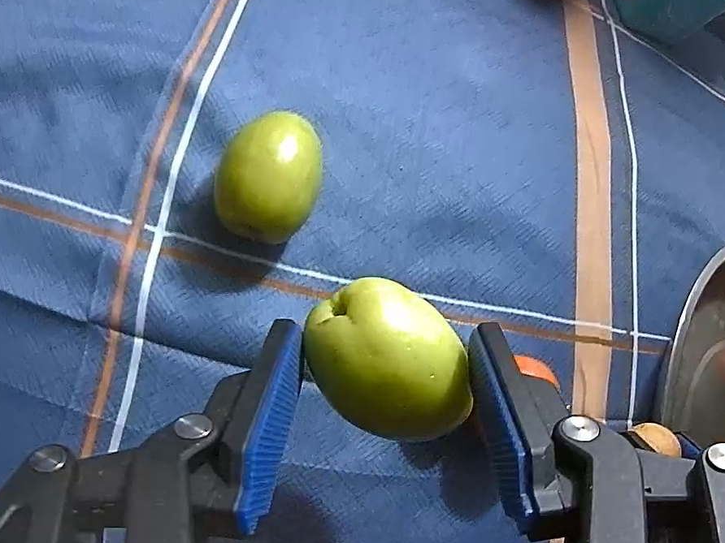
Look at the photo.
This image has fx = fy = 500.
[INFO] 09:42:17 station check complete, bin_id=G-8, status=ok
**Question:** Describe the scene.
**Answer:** A gripper with blue-lined jaws is reaching over a blue cloth with white and brown stripes. A smooth green fruit sits between the jaws, and another lies on the cloth nearby. Part of a metal dish shows at the right edge, and something orange is partly hidden behind the right jaw.

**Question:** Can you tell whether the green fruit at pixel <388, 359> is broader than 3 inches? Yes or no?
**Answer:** No

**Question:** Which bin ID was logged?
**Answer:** The logged bin ID is G-8.

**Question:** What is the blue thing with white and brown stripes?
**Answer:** It is a cloth spread under the objects.

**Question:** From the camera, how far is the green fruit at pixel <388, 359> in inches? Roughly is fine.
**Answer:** 4

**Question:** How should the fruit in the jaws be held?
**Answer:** Gently, without squeezing too hard.

